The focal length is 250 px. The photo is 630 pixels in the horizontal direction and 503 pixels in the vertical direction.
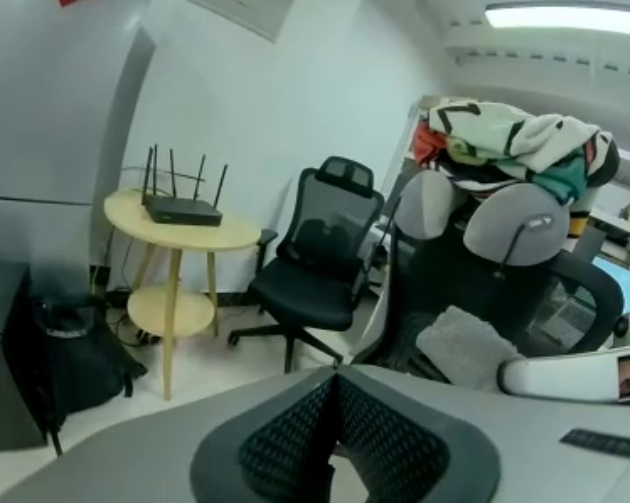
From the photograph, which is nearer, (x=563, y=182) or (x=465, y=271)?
(x=563, y=182)

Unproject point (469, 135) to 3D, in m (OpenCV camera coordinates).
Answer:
(0.227, -0.172, 0.313)

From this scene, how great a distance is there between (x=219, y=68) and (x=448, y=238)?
1.269 metres

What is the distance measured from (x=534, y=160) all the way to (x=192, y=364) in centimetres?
142.6

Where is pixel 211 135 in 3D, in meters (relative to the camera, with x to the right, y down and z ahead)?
(-0.532, -0.579, 1.170)

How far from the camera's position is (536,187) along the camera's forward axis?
10.07 inches

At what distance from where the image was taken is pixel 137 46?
78.8 cm

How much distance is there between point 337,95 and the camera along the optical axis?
147.9cm

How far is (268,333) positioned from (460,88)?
3260 millimetres

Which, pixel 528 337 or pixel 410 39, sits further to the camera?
pixel 410 39

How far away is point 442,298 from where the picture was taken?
1.790 feet

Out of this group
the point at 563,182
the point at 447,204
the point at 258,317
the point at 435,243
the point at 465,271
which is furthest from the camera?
the point at 258,317

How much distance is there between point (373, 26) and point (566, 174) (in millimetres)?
2028

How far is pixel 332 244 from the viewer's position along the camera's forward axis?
1.499 metres

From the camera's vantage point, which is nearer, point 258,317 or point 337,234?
point 337,234

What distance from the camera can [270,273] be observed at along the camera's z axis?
1.298 meters

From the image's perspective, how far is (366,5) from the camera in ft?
4.475

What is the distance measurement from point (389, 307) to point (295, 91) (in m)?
1.290

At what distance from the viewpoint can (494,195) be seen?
27.8 cm

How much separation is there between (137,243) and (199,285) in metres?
0.435

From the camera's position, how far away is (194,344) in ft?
4.157

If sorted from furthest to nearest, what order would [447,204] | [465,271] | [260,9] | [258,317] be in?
[258,317] → [260,9] → [465,271] → [447,204]

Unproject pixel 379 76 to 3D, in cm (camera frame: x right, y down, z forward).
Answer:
(48.4, -136.1, 166.6)
